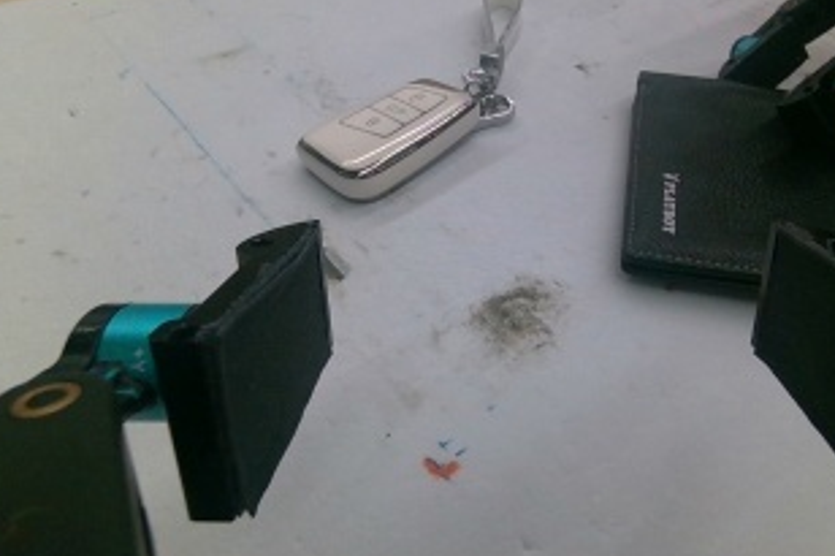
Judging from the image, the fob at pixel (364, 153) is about 71 millimeters long.
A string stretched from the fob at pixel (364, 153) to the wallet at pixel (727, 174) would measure 133 millimeters.
